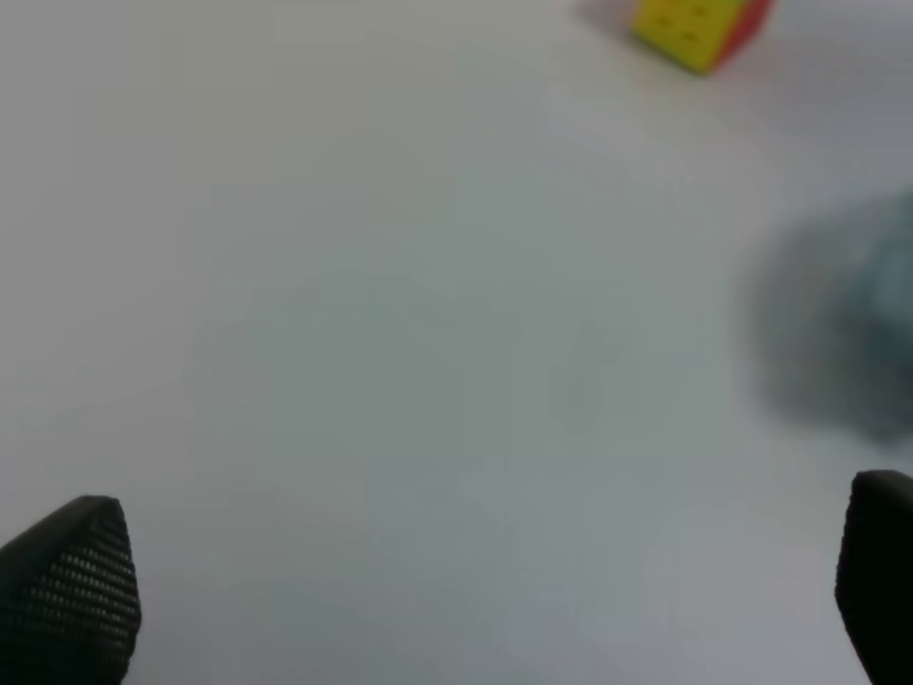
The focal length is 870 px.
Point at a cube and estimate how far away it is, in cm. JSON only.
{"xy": [699, 32], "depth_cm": 47.5}
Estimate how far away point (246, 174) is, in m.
0.452
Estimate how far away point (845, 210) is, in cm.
45.2
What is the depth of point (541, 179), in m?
0.457
